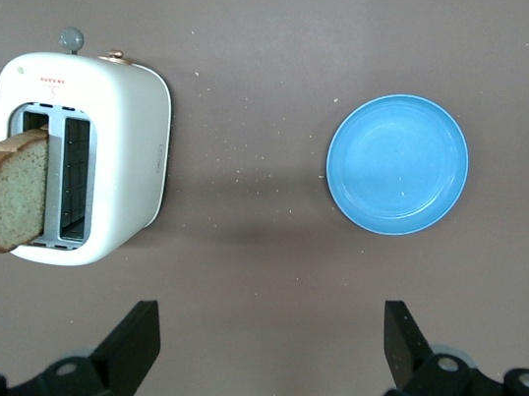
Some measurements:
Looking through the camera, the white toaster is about thirty-nine centimetres away.
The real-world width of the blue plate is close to twenty centimetres.
